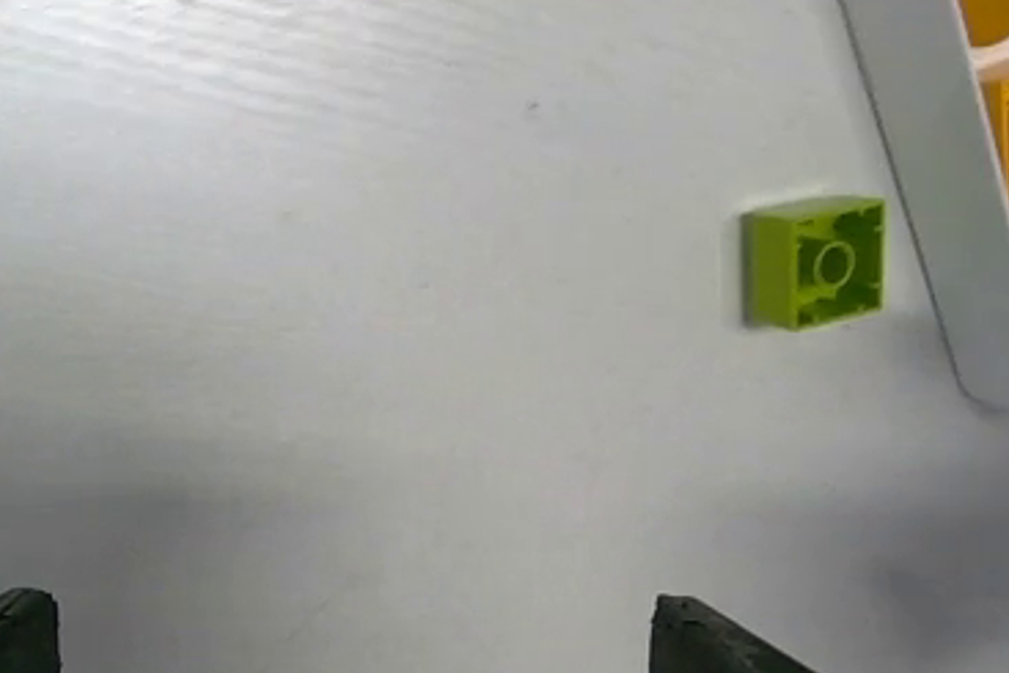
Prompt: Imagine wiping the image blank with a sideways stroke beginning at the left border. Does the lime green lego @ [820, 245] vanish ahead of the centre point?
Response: No

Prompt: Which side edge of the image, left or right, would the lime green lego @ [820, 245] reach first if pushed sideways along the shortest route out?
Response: Right

